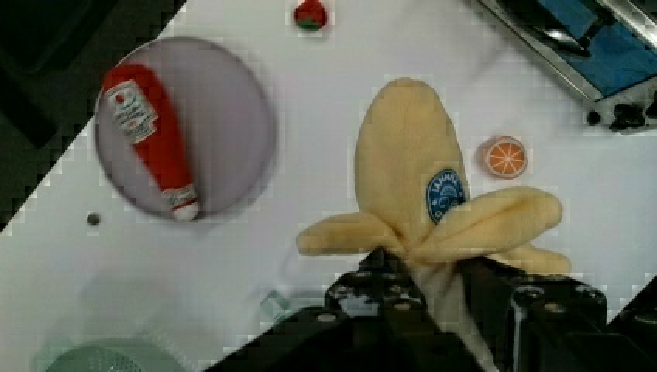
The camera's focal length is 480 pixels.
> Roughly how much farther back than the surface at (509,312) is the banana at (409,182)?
roughly 1.7 in
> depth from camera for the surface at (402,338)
roughly 3.6 in
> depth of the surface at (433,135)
roughly 7.2 in
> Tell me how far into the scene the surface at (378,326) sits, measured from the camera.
roughly 4.2 in
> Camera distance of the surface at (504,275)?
roughly 5.6 in
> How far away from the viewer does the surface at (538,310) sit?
roughly 4.6 in
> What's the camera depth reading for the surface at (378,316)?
roughly 4.3 in
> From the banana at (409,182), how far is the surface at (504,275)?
roughly 1.9 in
